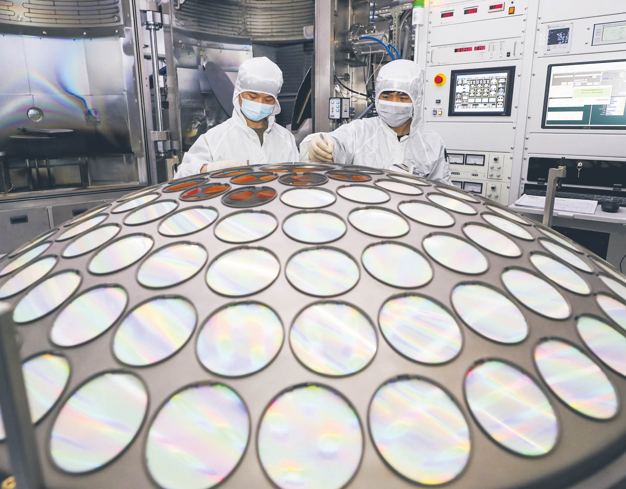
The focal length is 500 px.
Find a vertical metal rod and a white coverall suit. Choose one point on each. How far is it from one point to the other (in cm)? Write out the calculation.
Vertical metal rod: at (156, 78), depth ≈ 235.5 cm
White coverall suit: at (385, 139), depth ≈ 208.1 cm
Gap across the image ≈ 109.9 cm
Depth gap = 235.5 - 208.1 = 27.4 cm
Total distance = sqrt(gap across the image^2 + depth gap^2) = sqrt(109.9^2 + 27.4^2) = 113.3 cm
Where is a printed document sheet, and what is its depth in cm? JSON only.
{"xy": [559, 204], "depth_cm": 217.5}
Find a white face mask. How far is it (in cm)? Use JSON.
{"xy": [394, 112], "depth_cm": 196.8}
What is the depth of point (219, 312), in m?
0.750
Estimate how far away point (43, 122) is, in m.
2.364
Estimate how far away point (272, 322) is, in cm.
74.1
